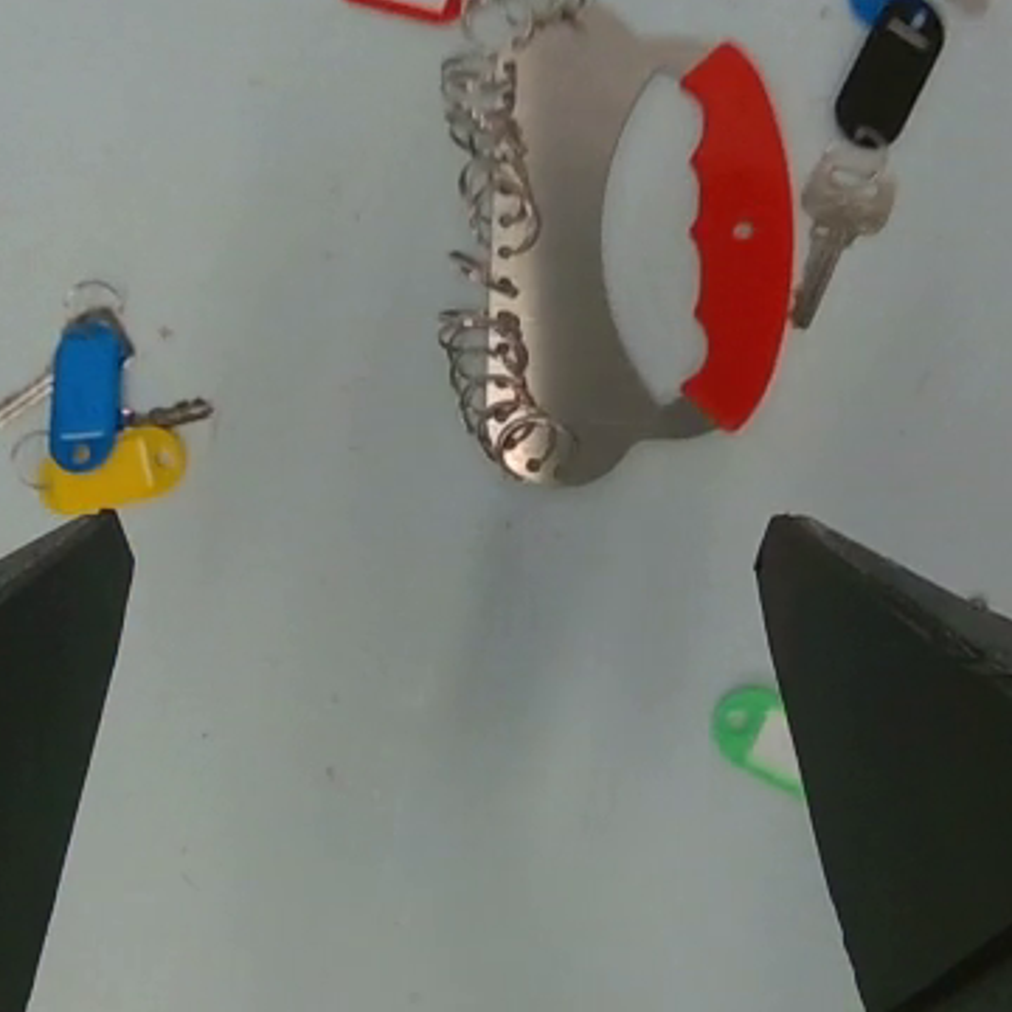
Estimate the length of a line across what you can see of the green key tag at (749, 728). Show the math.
Real span ≈ 2.5 cm
Edge pixels: (739, 687), (762, 780)
Apparent span = √((762 − 739)² + (780 − 687)²) = 96 px
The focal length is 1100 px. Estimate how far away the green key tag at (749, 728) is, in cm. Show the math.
Distance from the camera = focal length × real span / apparent span = 1100 × 2.5 / 96 = 28.6 cm
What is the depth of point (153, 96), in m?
0.366
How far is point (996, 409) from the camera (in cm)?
30.3
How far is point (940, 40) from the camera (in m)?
0.320
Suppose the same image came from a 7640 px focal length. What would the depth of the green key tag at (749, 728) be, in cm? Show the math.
Distance from the camera = focal length × real span / apparent span = 7640 × 2.5 / 96 = 199.0 cm
